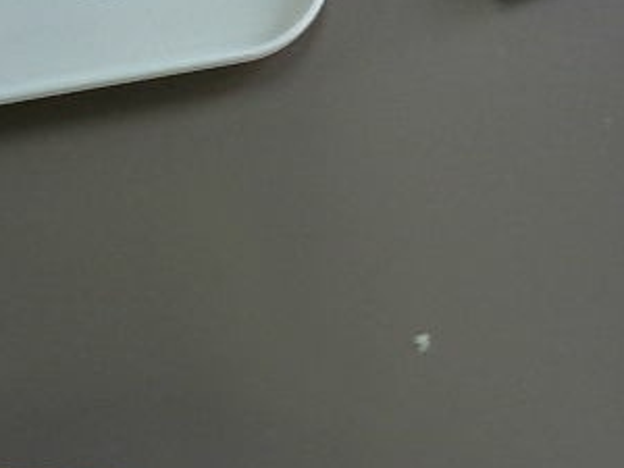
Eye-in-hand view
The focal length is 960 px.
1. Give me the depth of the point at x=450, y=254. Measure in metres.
Its depth is about 0.325 m.
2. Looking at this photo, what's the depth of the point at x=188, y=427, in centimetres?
Approximately 32.4 cm.
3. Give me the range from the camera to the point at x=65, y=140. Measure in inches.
It's 13.3 in away.
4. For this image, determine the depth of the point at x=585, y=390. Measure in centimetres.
It's about 31.7 cm away.
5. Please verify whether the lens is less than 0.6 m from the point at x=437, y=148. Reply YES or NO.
YES
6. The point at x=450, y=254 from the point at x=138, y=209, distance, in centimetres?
Somewhere around 10.8 cm.
